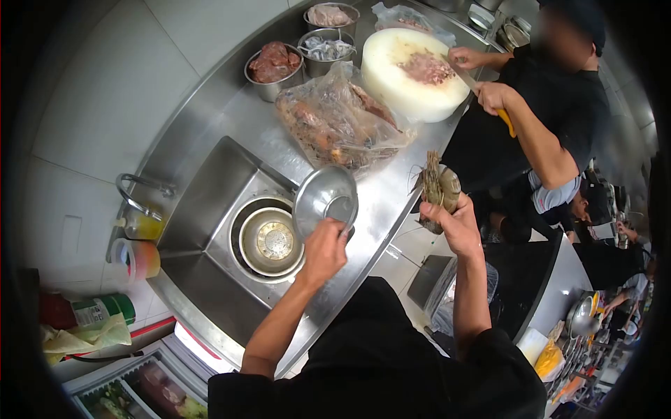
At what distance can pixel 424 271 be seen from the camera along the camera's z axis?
1169mm

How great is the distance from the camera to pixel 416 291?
1.15m

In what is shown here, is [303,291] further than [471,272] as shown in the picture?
Yes

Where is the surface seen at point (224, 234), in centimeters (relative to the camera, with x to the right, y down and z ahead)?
(-50.2, 13.5, 86.1)

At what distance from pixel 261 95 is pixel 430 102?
50.7cm

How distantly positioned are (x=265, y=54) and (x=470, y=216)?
63.7cm

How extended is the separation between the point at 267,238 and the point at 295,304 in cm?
54.8

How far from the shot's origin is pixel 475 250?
0.836 feet

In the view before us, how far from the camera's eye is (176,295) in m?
0.49

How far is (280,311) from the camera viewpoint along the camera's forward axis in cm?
35.2

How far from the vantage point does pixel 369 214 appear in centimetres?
57.7

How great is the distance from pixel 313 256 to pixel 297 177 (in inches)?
10.74

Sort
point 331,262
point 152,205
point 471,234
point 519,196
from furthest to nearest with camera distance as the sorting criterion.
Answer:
point 519,196 → point 152,205 → point 331,262 → point 471,234

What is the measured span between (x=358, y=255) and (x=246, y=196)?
0.58 meters

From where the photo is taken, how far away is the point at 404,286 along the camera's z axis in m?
1.24

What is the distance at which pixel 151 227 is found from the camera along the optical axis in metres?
0.47

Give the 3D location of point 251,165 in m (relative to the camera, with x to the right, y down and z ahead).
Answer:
(-0.372, -0.169, 0.875)

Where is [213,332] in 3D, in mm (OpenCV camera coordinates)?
(-370, 386, 481)

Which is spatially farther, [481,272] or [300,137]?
[300,137]

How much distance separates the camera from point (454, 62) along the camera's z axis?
48.3 centimetres

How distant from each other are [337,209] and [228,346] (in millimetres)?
528

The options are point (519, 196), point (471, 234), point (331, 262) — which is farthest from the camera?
point (519, 196)
